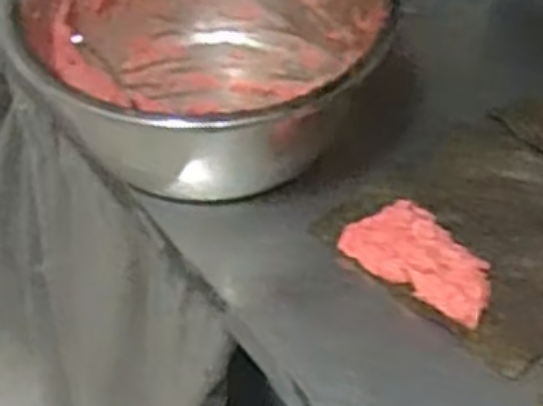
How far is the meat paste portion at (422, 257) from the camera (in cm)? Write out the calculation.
Edge pixels: (343, 227), (486, 309)
Real size: about 12.0 cm
Apparent size = sqrt((486 - 343)^2 + (309 - 227)^2) = 165 px
Focal length: about 990 px
Depth = focal length * real size / apparent size = 990 * 12.0 / 165 = 72.0 cm
